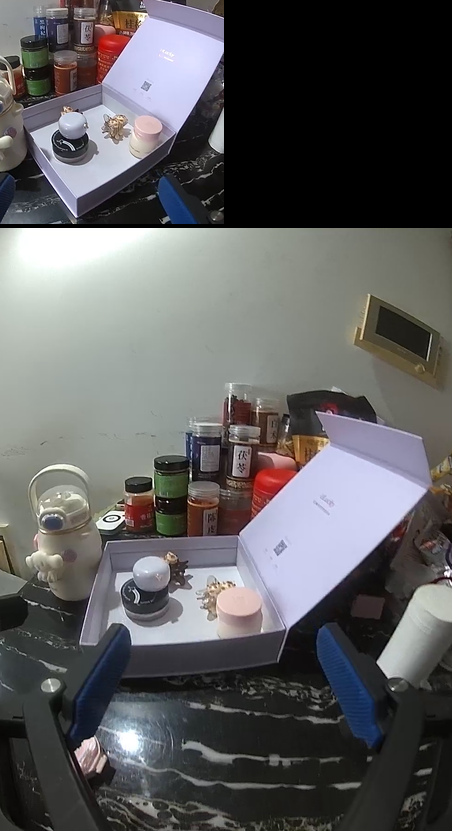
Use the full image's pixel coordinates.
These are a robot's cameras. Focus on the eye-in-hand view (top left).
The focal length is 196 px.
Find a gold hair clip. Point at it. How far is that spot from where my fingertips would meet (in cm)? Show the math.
Where the fingertips would meet: at (87, 169), depth ≈ 13.1 cm
Gold hair clip: at (115, 126), depth ≈ 37.9 cm
Forward = object depth − fingertip depth = 37.9 − 13.1 = 24.8 cm
Right of the fingertips ≈ 5.4 cm
Down from the fingertips ≈ -1.9 cm
Distance = √(forward² + right² + down²) = √(24.8² + 5.4² + (-1.9)²) = 25.5 cm
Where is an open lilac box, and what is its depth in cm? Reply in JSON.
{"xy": [93, 194], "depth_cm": 25.0}
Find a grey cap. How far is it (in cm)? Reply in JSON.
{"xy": [72, 125], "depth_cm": 32.8}
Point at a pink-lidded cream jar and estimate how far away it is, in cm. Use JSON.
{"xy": [144, 138], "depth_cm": 32.0}
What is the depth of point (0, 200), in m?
0.091
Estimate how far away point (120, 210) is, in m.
0.275
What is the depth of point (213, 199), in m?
0.279
